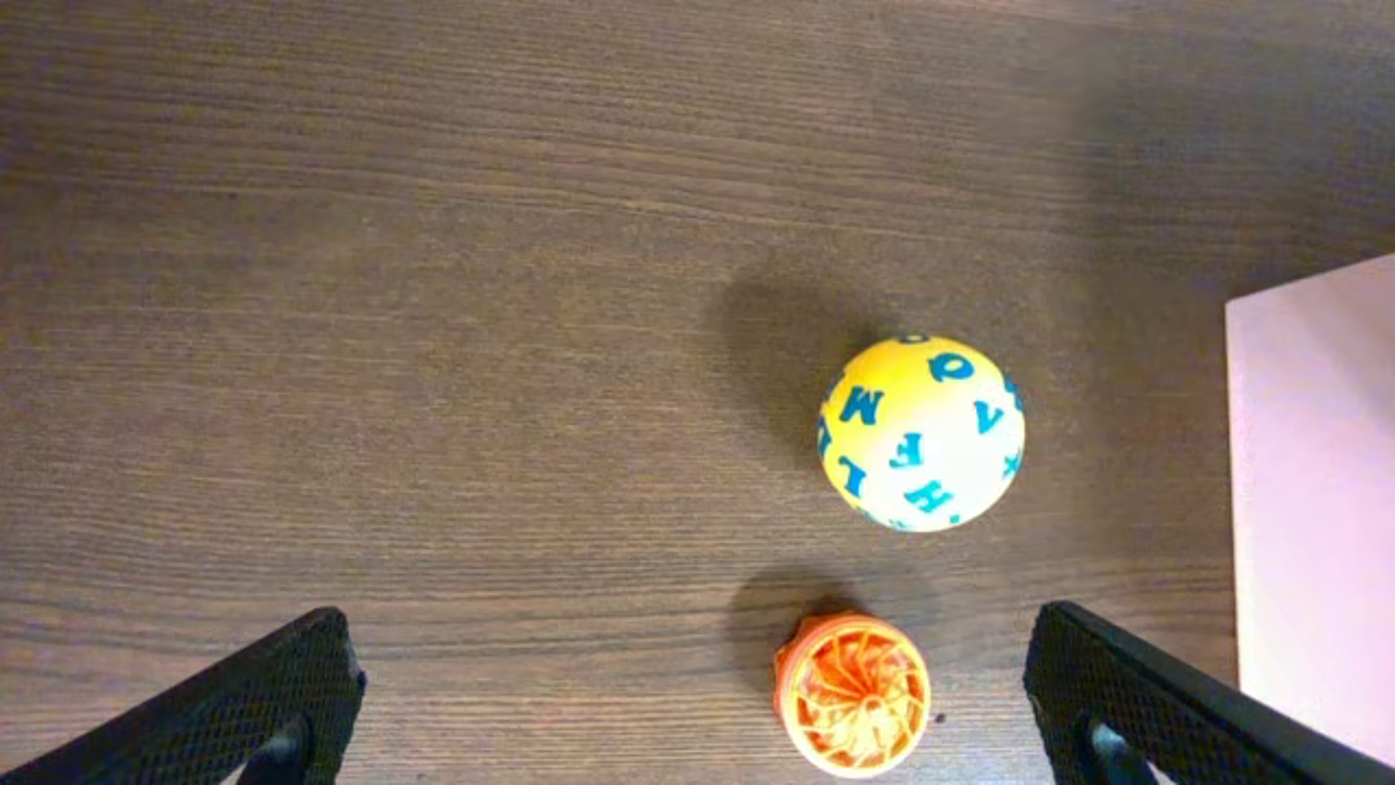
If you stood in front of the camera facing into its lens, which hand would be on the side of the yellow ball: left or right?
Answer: left
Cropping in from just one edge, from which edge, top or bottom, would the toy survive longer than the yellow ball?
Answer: top
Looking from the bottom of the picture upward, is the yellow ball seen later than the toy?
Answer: yes
